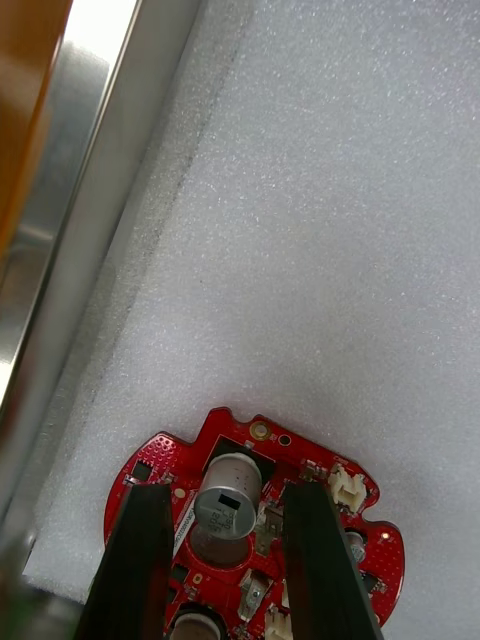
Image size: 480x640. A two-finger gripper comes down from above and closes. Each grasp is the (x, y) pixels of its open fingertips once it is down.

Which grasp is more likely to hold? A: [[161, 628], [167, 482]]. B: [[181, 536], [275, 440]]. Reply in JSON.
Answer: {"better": "B", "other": "slips"}

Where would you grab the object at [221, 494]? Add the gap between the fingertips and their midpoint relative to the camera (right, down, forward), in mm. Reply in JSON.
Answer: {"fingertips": [[220, 566], [240, 393]], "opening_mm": 60, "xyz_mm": [0, 47, 103]}

